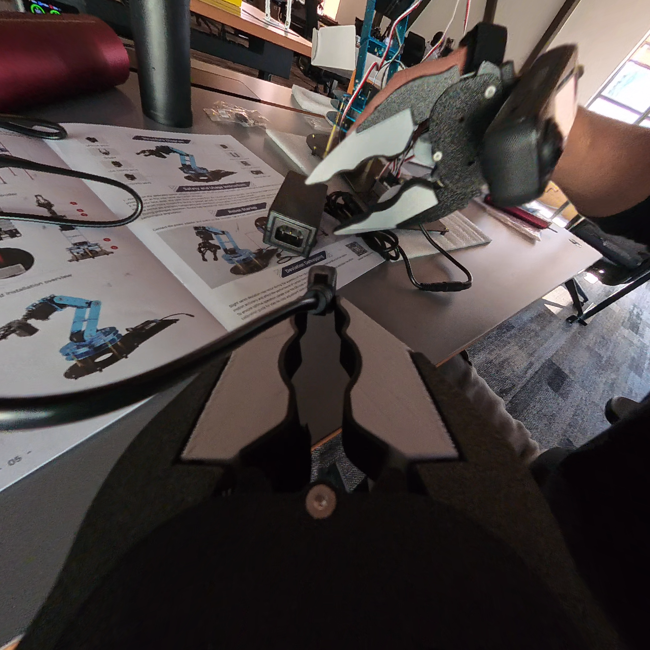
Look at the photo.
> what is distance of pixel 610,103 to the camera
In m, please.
About 4.408 metres.
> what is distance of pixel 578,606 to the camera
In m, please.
About 0.043 metres.
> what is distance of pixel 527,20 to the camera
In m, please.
About 4.741 metres.
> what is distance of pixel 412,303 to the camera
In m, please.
About 0.275 metres.
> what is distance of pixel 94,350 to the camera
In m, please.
About 0.142 metres.
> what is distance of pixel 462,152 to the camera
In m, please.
About 0.202 metres.
